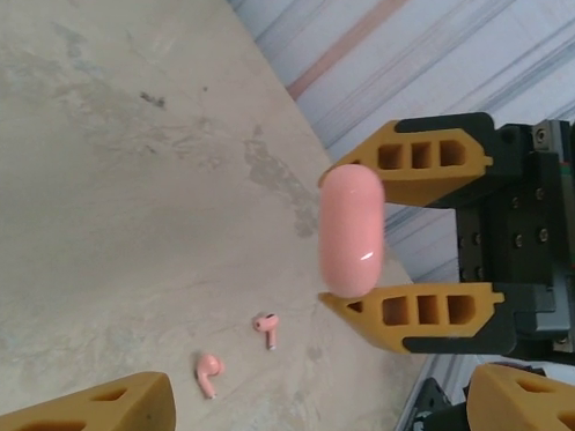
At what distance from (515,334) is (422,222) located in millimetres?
623

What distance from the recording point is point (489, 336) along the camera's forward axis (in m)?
0.156

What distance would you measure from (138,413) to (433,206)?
0.169 m

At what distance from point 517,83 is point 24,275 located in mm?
669

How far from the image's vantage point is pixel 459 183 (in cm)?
17.8

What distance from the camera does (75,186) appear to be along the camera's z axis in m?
0.354

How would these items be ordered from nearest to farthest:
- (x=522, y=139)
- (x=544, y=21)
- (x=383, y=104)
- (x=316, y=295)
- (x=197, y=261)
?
(x=522, y=139), (x=197, y=261), (x=316, y=295), (x=544, y=21), (x=383, y=104)

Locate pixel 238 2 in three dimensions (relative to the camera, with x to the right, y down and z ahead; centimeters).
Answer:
(-8.9, -39.3, 84.1)

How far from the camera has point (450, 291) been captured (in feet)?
0.529

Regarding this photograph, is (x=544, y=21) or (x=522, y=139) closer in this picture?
(x=522, y=139)

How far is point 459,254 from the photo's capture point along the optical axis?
21.9cm

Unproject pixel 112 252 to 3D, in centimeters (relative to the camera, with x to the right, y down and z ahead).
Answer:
(-13.1, 2.8, 34.6)

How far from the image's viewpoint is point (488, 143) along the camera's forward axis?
170mm

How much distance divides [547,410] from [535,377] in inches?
0.42

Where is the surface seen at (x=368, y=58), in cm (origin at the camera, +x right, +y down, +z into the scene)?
(13.6, -26.3, 75.1)

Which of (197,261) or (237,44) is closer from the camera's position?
(197,261)

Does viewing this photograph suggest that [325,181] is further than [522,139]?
No

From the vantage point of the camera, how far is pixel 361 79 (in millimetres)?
763

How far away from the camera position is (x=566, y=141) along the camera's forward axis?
17.4cm

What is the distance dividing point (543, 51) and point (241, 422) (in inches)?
25.04

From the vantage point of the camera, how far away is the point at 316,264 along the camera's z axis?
21.31 inches

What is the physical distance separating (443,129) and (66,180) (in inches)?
11.43

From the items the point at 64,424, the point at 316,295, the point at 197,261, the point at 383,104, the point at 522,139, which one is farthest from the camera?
the point at 383,104
